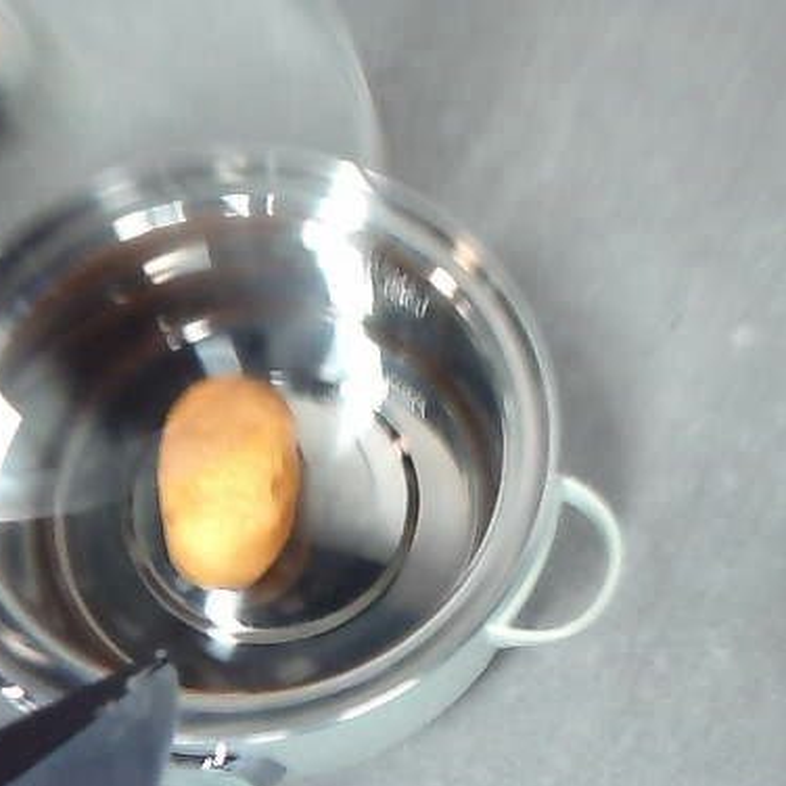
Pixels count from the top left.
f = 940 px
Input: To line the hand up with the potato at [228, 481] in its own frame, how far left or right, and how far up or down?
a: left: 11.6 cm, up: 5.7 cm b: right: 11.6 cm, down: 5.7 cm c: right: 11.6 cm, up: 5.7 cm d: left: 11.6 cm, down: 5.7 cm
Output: d: left: 11.6 cm, down: 5.7 cm
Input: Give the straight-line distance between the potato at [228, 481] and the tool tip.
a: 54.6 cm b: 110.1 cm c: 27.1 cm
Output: c: 27.1 cm
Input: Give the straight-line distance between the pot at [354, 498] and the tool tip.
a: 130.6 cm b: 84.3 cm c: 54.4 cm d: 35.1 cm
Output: d: 35.1 cm
